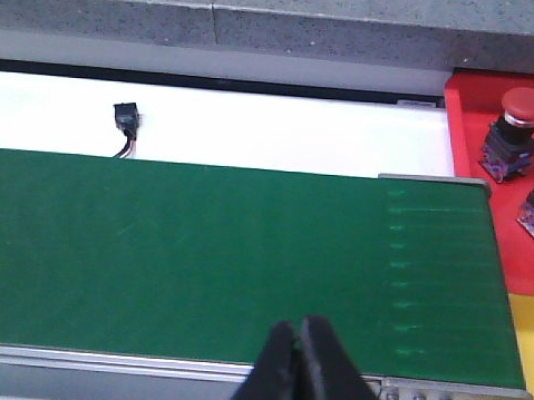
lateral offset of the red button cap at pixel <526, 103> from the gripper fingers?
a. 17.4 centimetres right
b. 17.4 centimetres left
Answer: a
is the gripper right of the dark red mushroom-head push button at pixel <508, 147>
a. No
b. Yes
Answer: a
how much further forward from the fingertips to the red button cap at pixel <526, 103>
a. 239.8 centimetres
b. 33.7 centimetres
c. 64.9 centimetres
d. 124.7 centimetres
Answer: b
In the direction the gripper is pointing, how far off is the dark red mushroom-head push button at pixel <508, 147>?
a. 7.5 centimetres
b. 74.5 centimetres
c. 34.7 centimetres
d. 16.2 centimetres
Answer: c
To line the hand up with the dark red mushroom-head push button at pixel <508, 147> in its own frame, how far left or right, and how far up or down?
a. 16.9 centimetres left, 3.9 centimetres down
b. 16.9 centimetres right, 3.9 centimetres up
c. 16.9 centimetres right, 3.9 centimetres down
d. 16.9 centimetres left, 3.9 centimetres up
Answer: c
